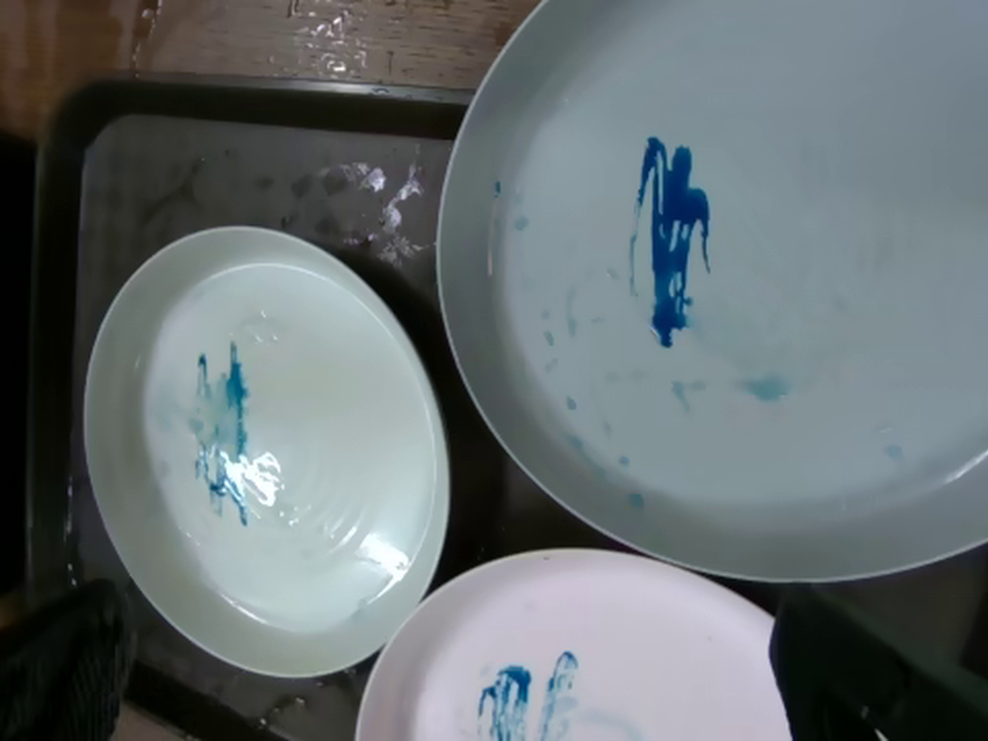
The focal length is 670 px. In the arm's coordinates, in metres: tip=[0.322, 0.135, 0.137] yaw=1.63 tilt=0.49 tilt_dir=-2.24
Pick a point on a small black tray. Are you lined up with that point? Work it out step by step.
Small black tray: pixel (182, 153)
Going straight down, the gripper lands at: (610, 432)
Error right in the image ≈ -0.189 m
Error up in the image ≈ 0.107 m
Image right, in the arm's axes = (cos(yaw), sin(yaw)) = (cos(1.63), sin(1.63)) = (-0.059, 0.998)
Image up, in the arm's axes = (-sin(yaw), cos(yaw)) = (-0.998, -0.059)
Move = error right · image right + error up · image up = -0.189 · (-0.059, 0.998) + 0.107 · (-0.998, -0.059) = (-0.096, -0.195) m
Target = tip + move = (0.322, 0.135) + (-0.096, -0.195) = (0.226, -0.060) m
Length of the move = √((-0.096)² + (-0.195)²) = 0.217 m
Lined up (within 0.02 m)? 0.217 ≥ 0.02, so no
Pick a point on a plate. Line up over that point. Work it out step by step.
Plate: pixel (264, 441)
Going straight down, the gripper lands at: (610, 432)
Error right in the image ≈ -0.146 m
Error up in the image ≈ -0.016 m
Image right, in the arm's axes = (cos(yaw), sin(yaw)) = (cos(1.63), sin(1.63)) = (-0.059, 0.998)
Image up, in the arm's axes = (-sin(yaw), cos(yaw)) = (-0.998, -0.059)
Move = error right · image right + error up · image up = -0.146 · (-0.059, 0.998) + (-0.016) · (-0.998, -0.059) = (0.025, -0.145) m
Target = tip + move = (0.322, 0.135) + (0.025, -0.145) = (0.347, -0.010) m
Length of the move = √(0.025² + (-0.145)²) = 0.147 m
Lined up already (within 0.02 m)? 0.147 ≥ 0.02, so no
